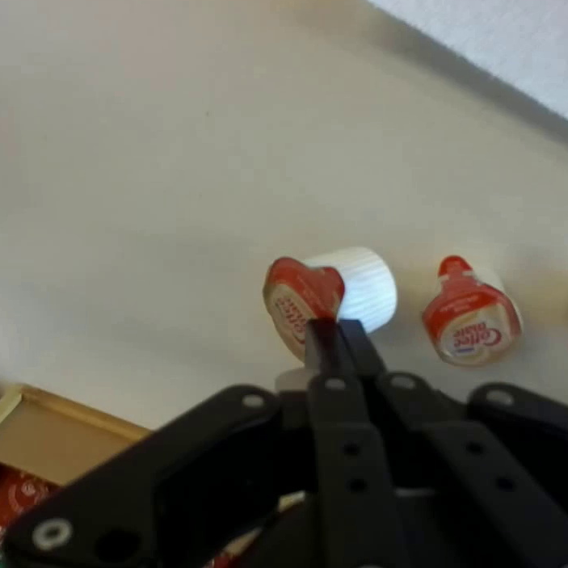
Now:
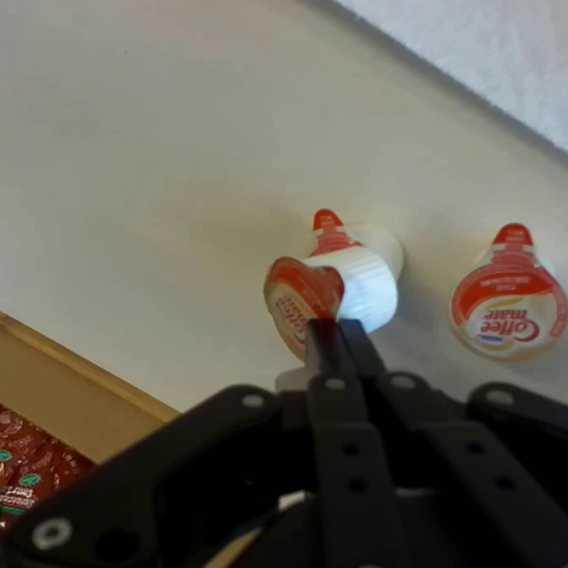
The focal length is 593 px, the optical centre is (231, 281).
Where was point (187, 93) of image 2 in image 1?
[277, 149]
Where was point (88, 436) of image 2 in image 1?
hidden
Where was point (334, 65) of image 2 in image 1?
[441, 118]
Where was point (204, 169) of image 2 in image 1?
[292, 222]
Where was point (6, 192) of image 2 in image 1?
[48, 260]
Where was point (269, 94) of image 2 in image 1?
[369, 147]
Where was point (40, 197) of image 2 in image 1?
[92, 262]
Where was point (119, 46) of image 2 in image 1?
[201, 106]
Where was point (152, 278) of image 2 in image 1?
[223, 334]
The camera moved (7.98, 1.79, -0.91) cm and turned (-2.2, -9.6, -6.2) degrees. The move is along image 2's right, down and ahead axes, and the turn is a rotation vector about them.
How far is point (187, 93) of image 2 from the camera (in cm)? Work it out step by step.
In image 1: (277, 149)
Lens distortion: small
Without the rotation = (277, 149) rotated by (2.2, 9.6, 6.2) degrees = (396, 132)
Disparity in x = 396 - 187 = 209 px
Pixels from centre = 396 - 231 = 165 px
Depth = (focal length * move right - pixels from centre * move ahead) / disparity = (593 * 7.98 - 165 * (-0.91)) / 209 = (4732.14 - (-150.15)) / 209 = 4882.29 / 209 = 23.4 cm
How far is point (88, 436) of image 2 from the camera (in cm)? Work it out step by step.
In image 1: hidden, so can't triangulate
Estimated depth: about 31.1 cm
